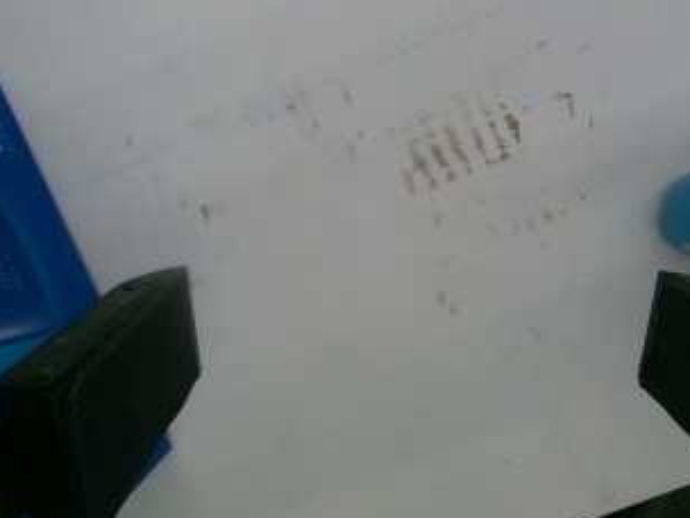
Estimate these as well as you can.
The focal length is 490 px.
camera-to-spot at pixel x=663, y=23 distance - 262 mm.
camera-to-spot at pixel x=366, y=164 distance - 279 mm.
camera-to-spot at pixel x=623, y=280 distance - 277 mm.
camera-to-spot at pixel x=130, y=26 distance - 279 mm.
